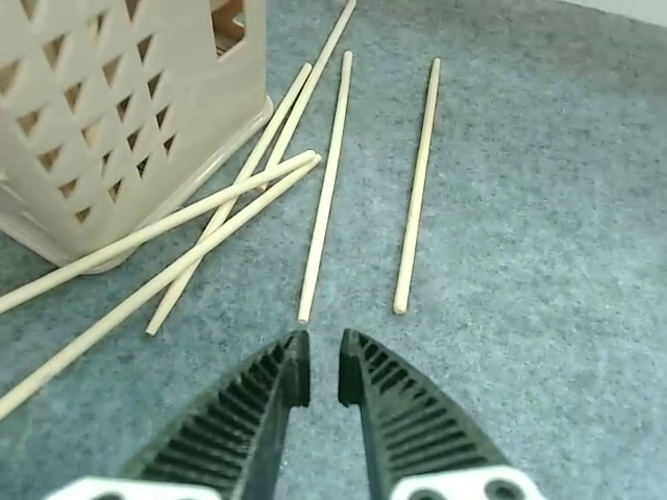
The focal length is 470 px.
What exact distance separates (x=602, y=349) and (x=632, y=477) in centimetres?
5.3

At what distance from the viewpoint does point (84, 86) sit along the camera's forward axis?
15.2cm

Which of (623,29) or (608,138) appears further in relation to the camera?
(623,29)

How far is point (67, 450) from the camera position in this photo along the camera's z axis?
0.164m

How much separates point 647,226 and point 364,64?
197mm

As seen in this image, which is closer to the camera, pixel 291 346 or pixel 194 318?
pixel 291 346

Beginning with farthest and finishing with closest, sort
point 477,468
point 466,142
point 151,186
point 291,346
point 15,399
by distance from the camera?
point 466,142 → point 151,186 → point 15,399 → point 291,346 → point 477,468

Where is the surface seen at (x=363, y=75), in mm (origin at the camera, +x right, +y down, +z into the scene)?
(12, -114, 307)

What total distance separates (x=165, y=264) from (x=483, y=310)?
0.477 ft

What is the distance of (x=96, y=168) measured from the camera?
0.570 feet

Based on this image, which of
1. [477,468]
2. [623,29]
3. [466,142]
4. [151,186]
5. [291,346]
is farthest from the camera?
[623,29]

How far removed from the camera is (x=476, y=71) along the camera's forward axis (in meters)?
0.323

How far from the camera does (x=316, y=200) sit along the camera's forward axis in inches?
9.52

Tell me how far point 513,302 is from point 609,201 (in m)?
0.098

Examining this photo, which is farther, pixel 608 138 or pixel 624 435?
pixel 608 138

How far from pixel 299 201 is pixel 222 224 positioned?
0.040 metres

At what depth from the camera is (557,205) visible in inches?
10.19

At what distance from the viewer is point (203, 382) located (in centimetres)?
18.3

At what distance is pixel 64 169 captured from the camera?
160 mm

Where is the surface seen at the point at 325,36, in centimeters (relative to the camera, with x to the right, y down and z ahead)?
(-1.4, -14.8, 32.7)

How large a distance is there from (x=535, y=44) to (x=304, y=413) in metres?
0.317

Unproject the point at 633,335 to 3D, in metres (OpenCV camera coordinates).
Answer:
(0.133, 0.039, 0.218)

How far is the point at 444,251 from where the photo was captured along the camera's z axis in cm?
23.2
